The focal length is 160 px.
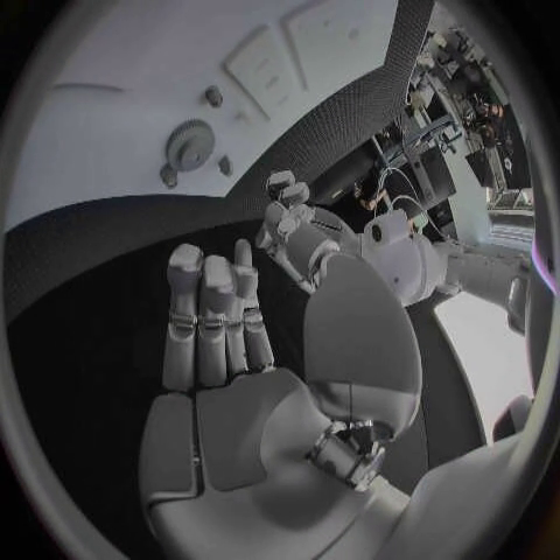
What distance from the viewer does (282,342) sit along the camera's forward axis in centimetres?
105.4

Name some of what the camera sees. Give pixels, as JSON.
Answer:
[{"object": "board", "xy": [105, 117]}]

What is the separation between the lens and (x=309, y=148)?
340mm

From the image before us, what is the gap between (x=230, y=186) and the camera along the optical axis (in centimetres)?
29.5

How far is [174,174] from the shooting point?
6.00 inches

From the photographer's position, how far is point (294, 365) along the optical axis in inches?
42.02

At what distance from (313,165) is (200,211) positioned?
0.36 m

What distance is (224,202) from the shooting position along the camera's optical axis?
0.35 meters

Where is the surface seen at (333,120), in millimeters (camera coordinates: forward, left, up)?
(266, -126, 282)

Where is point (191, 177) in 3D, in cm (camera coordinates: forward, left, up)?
(20.0, 12.8, 12.5)

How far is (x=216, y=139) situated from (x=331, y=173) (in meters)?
1.20

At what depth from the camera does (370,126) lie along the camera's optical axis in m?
0.36

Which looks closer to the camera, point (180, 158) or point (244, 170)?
point (180, 158)

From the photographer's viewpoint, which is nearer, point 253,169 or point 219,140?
point 219,140

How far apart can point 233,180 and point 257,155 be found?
0.06 meters

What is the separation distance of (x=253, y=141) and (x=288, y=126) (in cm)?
6.8

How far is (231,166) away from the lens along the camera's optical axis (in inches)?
8.21
